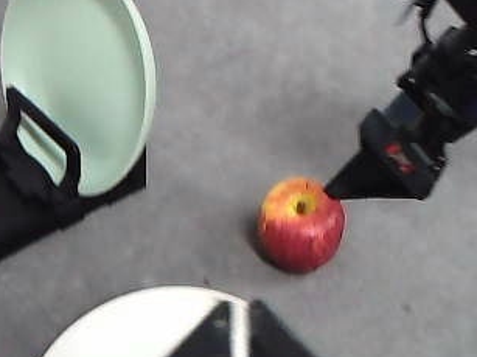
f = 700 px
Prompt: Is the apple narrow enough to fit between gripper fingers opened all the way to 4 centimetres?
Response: no

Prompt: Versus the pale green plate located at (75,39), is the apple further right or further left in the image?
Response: right

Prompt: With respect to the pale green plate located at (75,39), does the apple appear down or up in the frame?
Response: down

